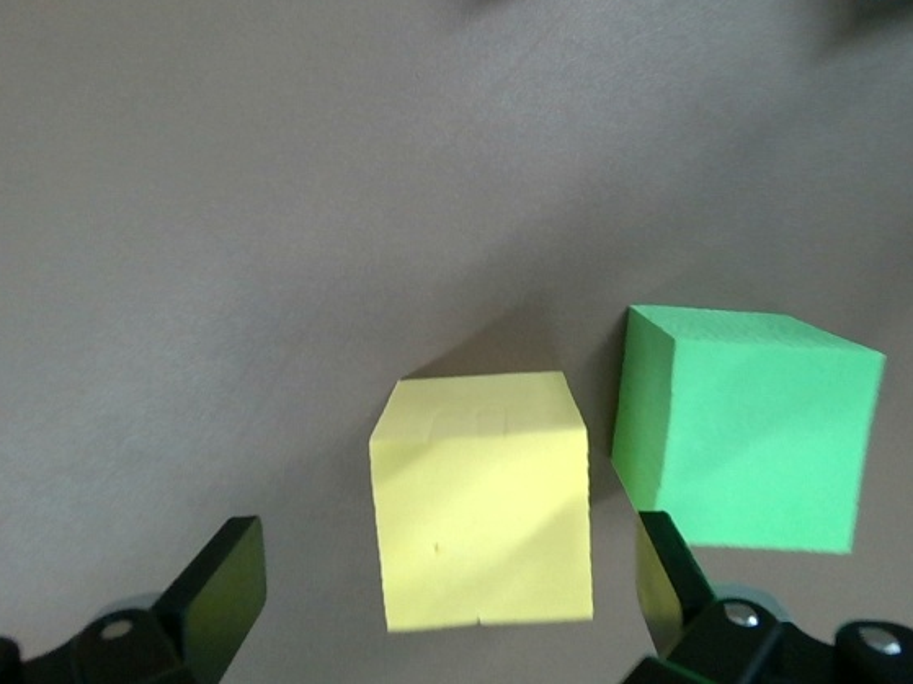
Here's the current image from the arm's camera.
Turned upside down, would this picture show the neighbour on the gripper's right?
no
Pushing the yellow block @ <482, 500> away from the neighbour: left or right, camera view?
left
